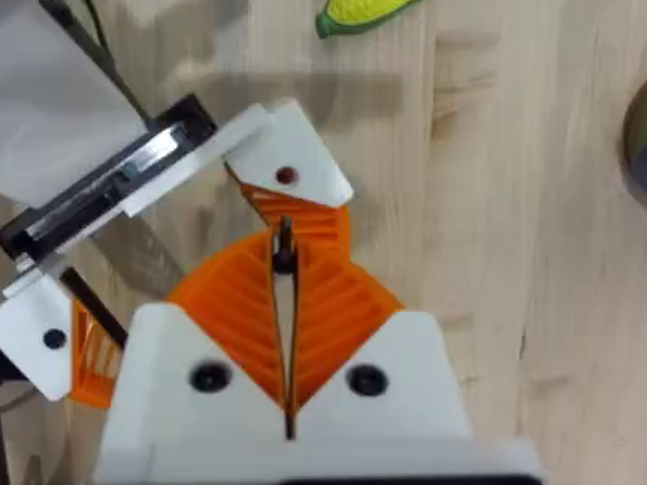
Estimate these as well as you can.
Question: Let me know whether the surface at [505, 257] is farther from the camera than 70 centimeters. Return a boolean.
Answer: false

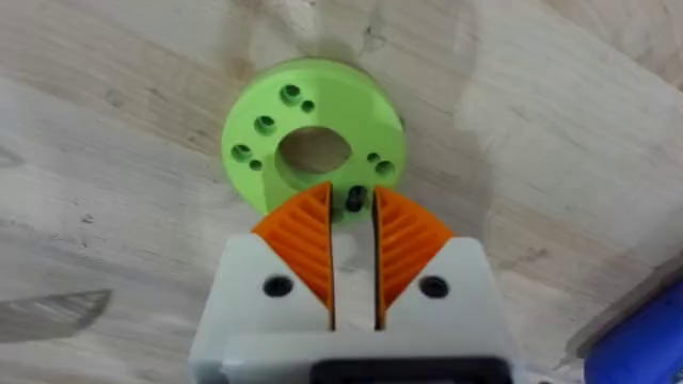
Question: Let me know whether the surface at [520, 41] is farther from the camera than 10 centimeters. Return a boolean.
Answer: true

